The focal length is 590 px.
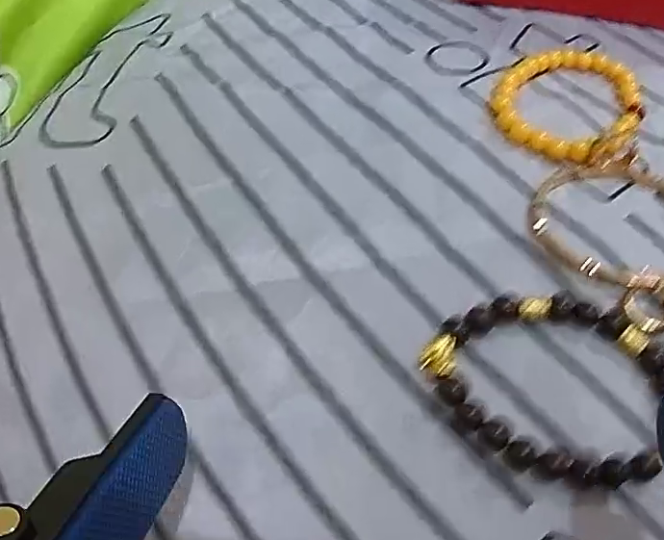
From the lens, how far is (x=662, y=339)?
151 millimetres

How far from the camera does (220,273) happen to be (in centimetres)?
17.7

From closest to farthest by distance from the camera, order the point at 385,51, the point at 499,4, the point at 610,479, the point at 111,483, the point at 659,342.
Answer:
the point at 111,483, the point at 610,479, the point at 659,342, the point at 385,51, the point at 499,4

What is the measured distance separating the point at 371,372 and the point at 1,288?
12.6 centimetres

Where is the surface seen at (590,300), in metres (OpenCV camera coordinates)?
(0.075, 0.010, 0.161)

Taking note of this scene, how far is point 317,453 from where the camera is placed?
0.14 m

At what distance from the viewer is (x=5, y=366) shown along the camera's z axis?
0.527ft

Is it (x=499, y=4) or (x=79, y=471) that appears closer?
(x=79, y=471)

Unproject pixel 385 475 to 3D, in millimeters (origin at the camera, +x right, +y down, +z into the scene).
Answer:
(12, 50, 138)

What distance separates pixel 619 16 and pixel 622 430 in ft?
0.68

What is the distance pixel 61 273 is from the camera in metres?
0.18

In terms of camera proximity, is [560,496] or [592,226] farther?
[592,226]

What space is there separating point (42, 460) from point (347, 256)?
0.11 metres

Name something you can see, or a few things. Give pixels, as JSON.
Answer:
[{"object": "yellow beaded bracelet", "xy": [561, 105]}, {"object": "thin gold bangle", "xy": [624, 227]}, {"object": "dark beaded bracelet", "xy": [512, 444]}]

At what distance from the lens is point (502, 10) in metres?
0.26

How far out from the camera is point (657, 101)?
211 millimetres

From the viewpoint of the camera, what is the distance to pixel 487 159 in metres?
0.20
